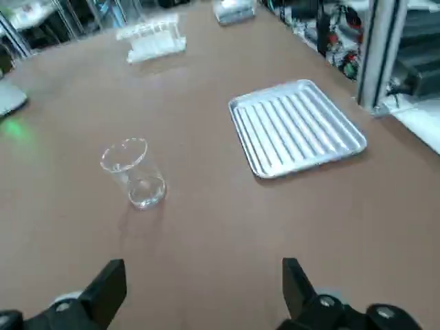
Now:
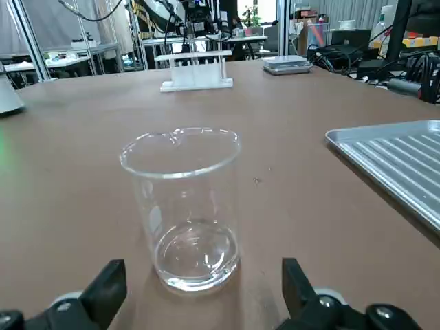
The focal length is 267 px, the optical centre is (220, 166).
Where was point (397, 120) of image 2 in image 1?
[286, 78]
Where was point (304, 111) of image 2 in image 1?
[230, 74]
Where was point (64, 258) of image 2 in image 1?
[92, 200]
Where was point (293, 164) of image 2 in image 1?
[206, 129]
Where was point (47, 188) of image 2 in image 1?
[71, 165]
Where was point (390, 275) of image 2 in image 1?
[225, 187]
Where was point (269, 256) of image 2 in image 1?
[178, 186]
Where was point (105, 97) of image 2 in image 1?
[86, 75]
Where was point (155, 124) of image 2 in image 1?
[126, 102]
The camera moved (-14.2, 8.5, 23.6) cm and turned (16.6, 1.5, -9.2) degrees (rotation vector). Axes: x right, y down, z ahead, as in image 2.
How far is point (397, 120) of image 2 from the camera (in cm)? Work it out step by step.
Match in image 1: (286, 78)
Lens distortion: small
With the camera's turn undone = (286, 78) rotated by (-16.6, -1.5, 9.2) degrees = (282, 169)
Parallax in x = 282 - 397 = -115 px
Pixels from centre = 282 - 220 = 62 px
Depth = (focal length × move right - pixels from centre × move ahead) / parallax = (267 × (-14.2) - 62 × 23.6) / (-115) = (-3791.4 - 1463.2) / (-115) = -5254.6 / (-115) = 45.7 cm
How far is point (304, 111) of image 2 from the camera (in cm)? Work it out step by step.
Match in image 1: (230, 74)
Lens distortion: small
With the camera's turn undone = (230, 74) rotated by (-16.6, -1.5, 9.2) degrees = (230, 157)
Parallax in x = 230 - 304 = -74 px
Pixels from centre = 230 - 220 = 10 px
Depth = (focal length × move right - pixels from centre × move ahead) / parallax = (267 × (-14.2) - 10 × 23.6) / (-74) = (-3791.4 - 236) / (-74) = -4027.4 / (-74) = 54.4 cm
